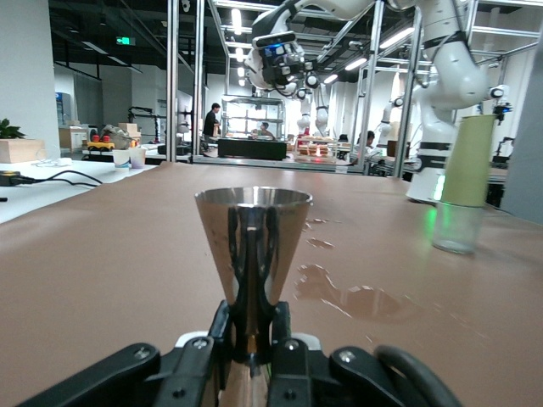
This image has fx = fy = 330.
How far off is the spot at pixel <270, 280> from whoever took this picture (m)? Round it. 0.12
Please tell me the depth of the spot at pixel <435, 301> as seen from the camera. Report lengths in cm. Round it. 38
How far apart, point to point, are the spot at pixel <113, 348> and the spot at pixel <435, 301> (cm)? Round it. 34
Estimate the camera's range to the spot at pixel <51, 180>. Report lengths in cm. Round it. 99
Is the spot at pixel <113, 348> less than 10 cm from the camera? no
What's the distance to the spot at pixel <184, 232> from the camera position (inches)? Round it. 23
